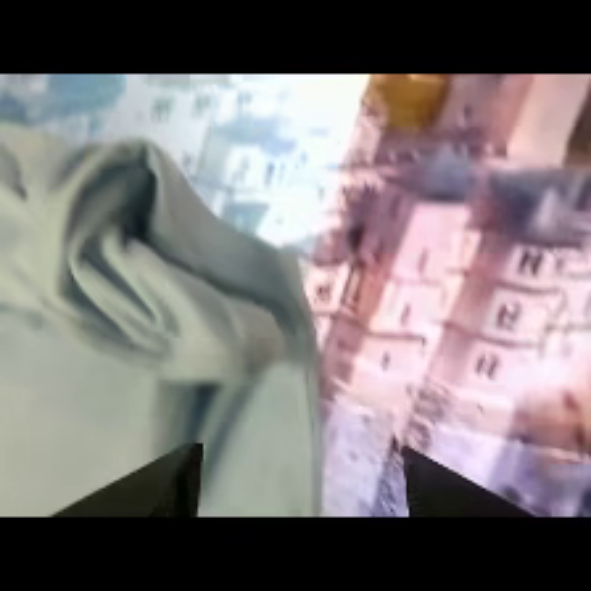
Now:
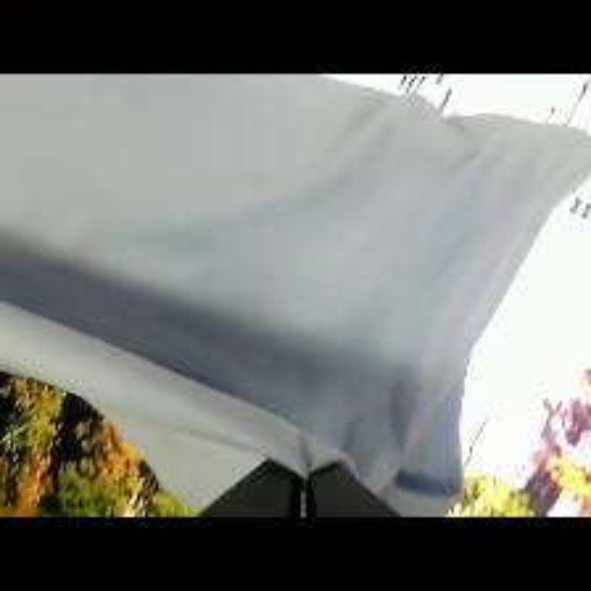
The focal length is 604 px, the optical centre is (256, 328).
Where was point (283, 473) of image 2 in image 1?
on the gripper
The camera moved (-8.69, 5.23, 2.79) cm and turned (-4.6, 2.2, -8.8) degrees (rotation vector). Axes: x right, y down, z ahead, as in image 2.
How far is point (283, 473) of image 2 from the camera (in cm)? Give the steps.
Match in image 1: it moves with the camera, so can't triangulate
Depth ~ 13.8 cm
